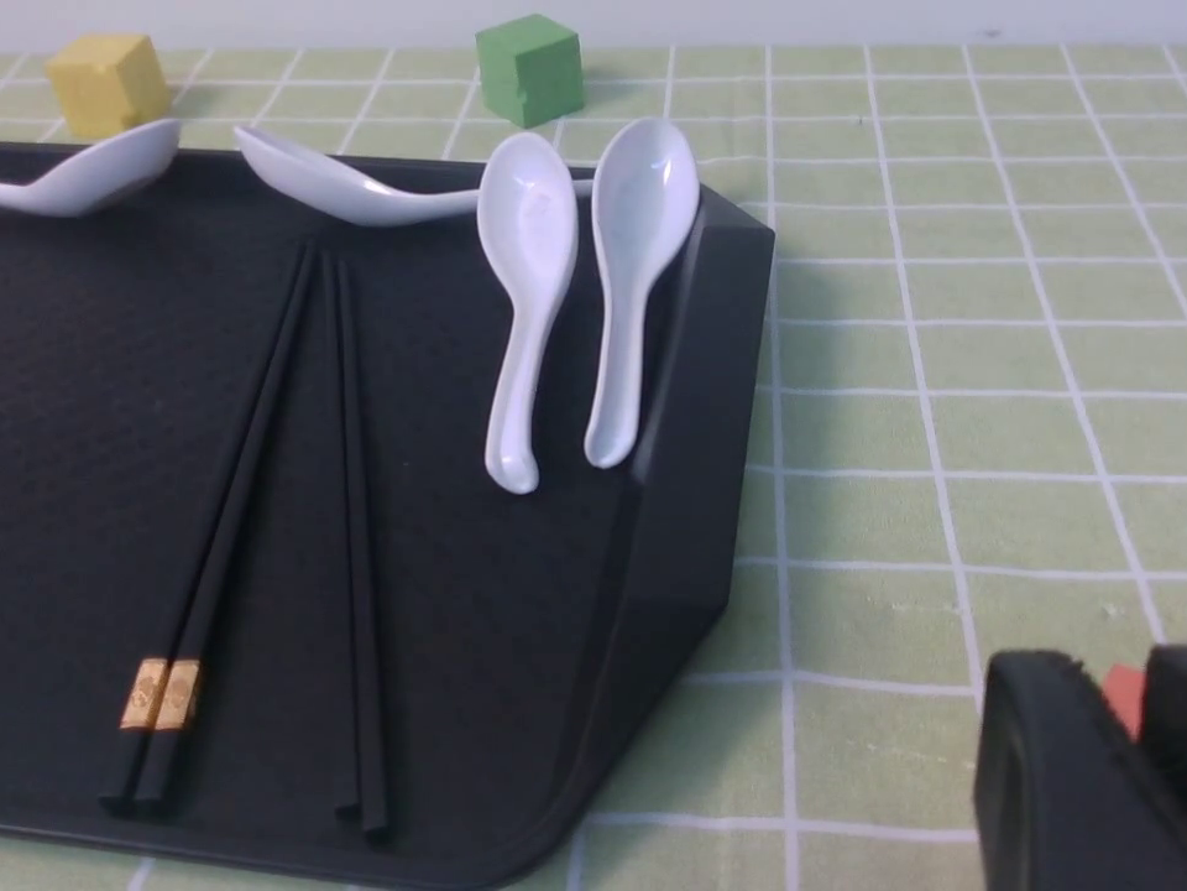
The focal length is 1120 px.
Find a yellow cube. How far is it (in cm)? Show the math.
Location: (105, 72)
Edge pixels: (58, 100), (158, 62)
Span in pixels = sqrt((158 - 58)**2 + (100 - 62)**2) = 107 px
Real span ~ 4.8 cm
Depth = focal length * real span / span in pixels = 1120 * 4.8 / 107 = 50.2 cm
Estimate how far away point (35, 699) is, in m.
0.287
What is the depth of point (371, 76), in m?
0.573
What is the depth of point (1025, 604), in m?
0.298
